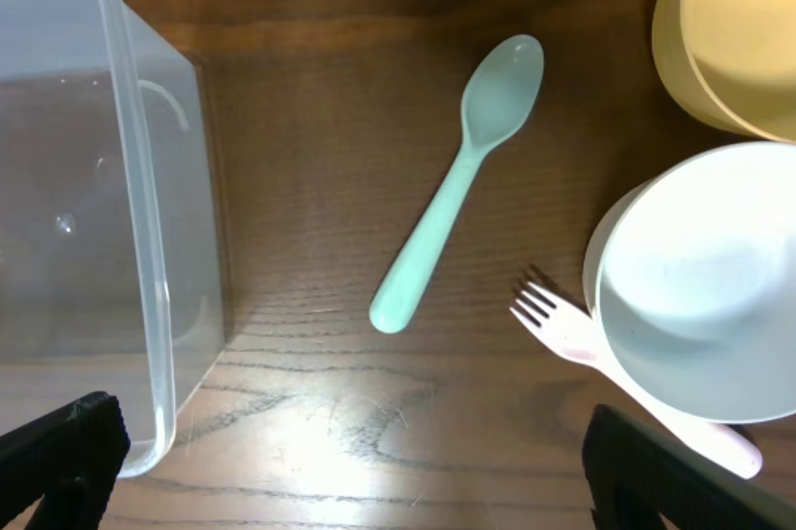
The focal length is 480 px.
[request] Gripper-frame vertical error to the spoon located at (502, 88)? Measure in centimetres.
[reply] 5.1 cm up
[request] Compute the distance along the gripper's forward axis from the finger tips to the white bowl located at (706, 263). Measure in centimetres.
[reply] 15.0 cm
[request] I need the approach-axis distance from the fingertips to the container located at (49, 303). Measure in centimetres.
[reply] 16.9 cm
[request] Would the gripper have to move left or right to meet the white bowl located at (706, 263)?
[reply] right
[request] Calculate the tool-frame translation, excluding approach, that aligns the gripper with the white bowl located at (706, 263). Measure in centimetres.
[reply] 18.1 cm right, 3.0 cm down
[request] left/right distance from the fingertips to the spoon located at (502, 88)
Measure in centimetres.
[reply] 7.4 cm right
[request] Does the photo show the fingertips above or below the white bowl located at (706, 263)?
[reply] below
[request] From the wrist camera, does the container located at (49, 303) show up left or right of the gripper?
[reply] left
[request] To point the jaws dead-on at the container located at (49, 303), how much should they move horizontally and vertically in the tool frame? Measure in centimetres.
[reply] 17.4 cm left, 6.6 cm down
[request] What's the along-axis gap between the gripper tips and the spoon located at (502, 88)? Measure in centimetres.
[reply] 17.4 cm
